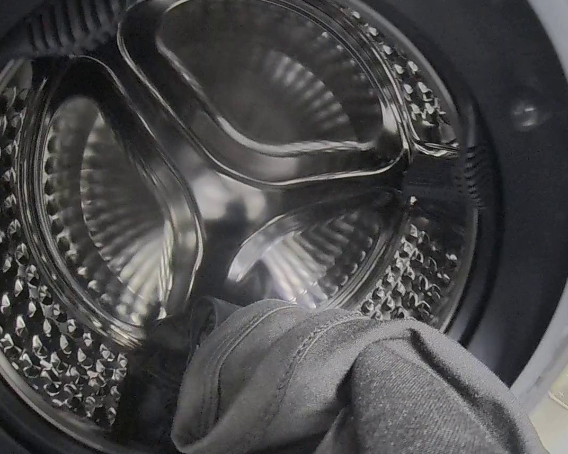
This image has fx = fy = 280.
[request] Camera-to-point (475, 175) range? I need it in millimetres. Say it as you would aloud.
[reply] one hundred nineteen millimetres
[request] At what distance from the camera does point (474, 329) appear? I need it in millimetres. Say it as you would aloud.
[reply] one hundred forty-two millimetres
[request] dist point (520, 205) to point (141, 278)? I need it in millimetres. Say it as you would aloud.
[reply] three hundred eighty-four millimetres
[request] Find the depth of point (349, 283). I need it in millimetres. Say it as you would aloud.
[reply] four hundred sixteen millimetres
[request] In this picture, how far from the camera is point (141, 278)? I need it in millimetres. Say it as you would aloud.
[reply] three hundred forty-one millimetres
[request] Tell me how far into the scene point (431, 149) sits, measured from the camera. I need it in millimetres. Say it as you would aloud.
[reply] three hundred twenty-seven millimetres
[request] How far back from the lens is point (379, 138)? I need it in millimetres. Say it as you would aloud.
[reply] three hundred sixty-three millimetres
[request] What's the depth to point (520, 205)? I need it in millimetres. Say it as you would aloud.
[reply] ninety-eight millimetres
